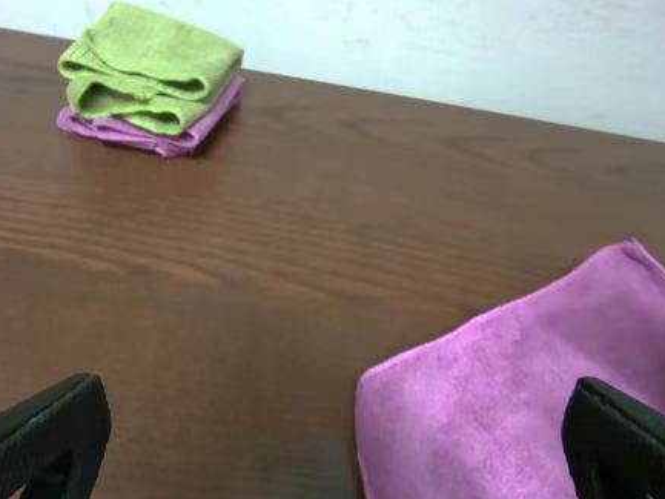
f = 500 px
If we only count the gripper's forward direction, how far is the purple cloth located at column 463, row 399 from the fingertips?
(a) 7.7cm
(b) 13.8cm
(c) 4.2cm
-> (b) 13.8cm
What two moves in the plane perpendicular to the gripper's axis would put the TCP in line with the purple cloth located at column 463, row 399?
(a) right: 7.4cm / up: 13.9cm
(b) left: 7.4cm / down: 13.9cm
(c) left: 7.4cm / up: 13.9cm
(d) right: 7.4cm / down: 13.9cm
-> (d) right: 7.4cm / down: 13.9cm
